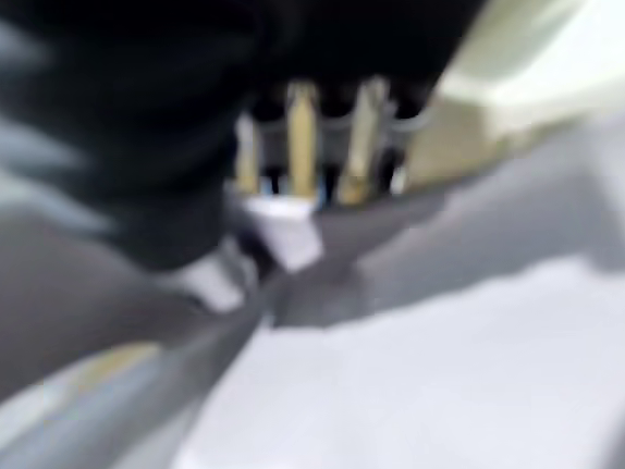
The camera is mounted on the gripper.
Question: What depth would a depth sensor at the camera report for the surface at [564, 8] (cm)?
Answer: It's about 17.6cm away.

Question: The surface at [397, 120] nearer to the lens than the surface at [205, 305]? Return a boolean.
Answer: True

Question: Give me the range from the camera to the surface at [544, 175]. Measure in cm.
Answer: Approximately 16.4cm.

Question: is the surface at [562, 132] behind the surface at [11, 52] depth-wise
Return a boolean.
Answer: True

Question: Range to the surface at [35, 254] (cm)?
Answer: 14.1cm from the camera.

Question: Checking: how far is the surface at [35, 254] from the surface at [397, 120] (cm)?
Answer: 15.1cm or so.

